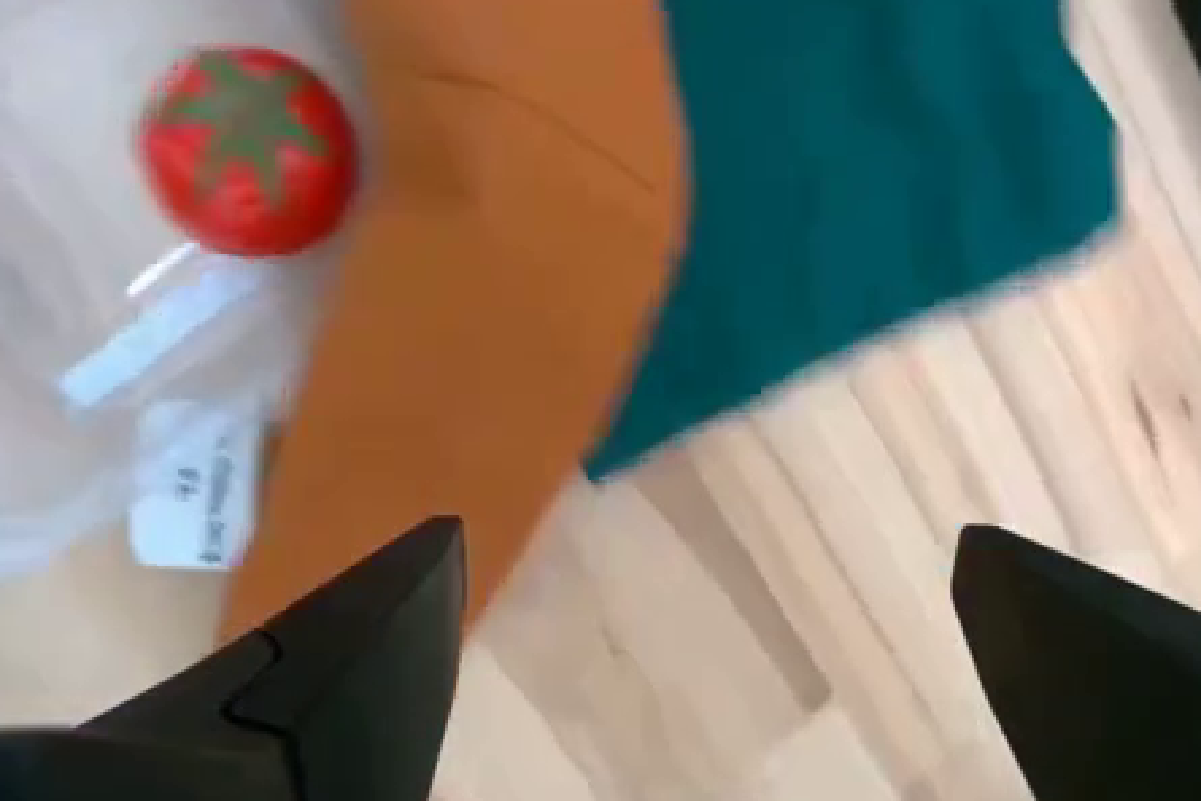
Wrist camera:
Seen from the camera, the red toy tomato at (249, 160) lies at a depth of 21.7 cm.
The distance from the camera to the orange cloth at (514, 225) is 19.9 cm.
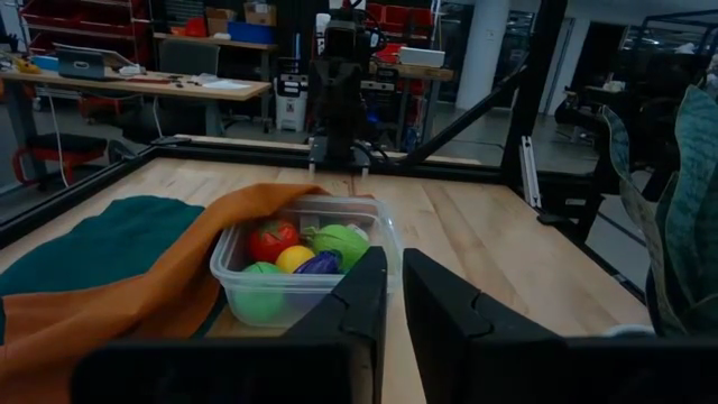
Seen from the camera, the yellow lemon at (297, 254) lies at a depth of 36.2 cm.
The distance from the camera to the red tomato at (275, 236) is 38.3 cm.
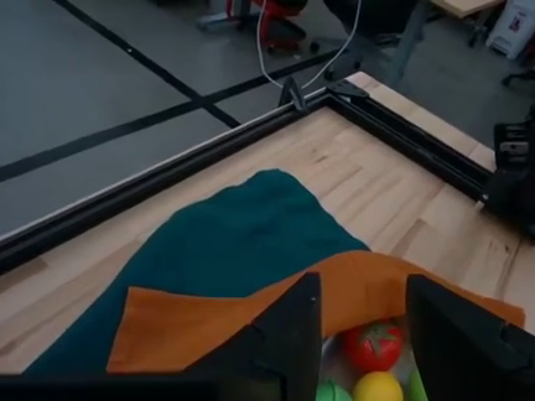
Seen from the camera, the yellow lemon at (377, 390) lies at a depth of 33.4 cm.
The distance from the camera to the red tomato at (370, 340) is 35.7 cm.
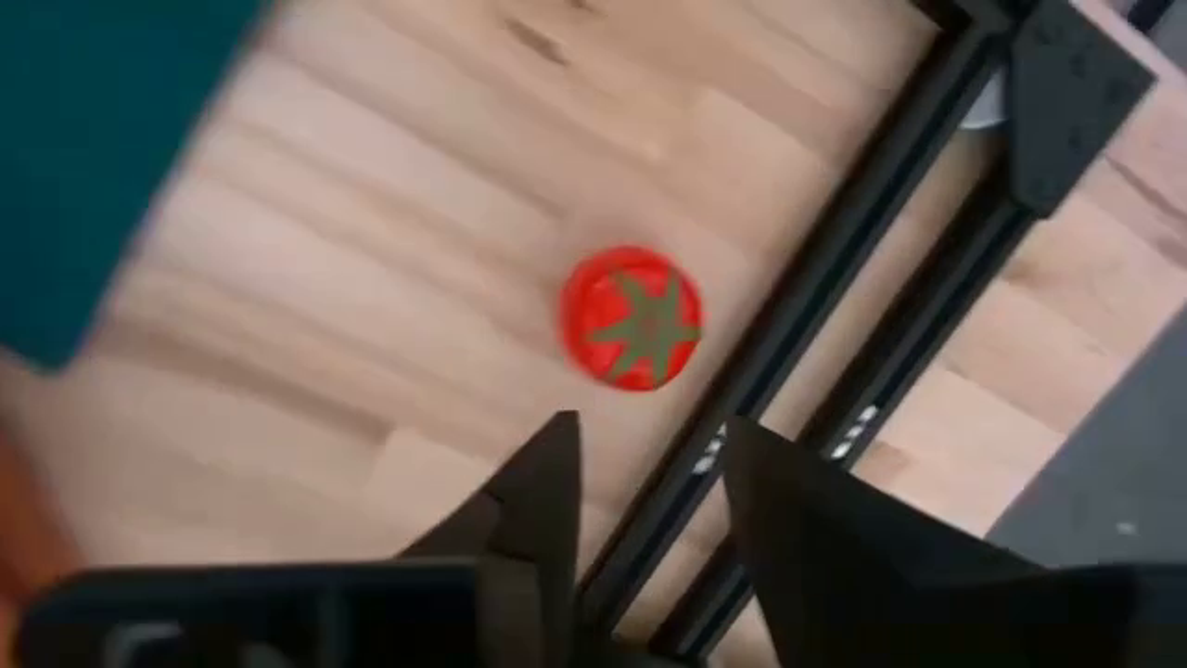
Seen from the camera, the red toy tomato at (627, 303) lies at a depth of 21.2 cm.
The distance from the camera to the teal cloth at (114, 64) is 20.3 cm.
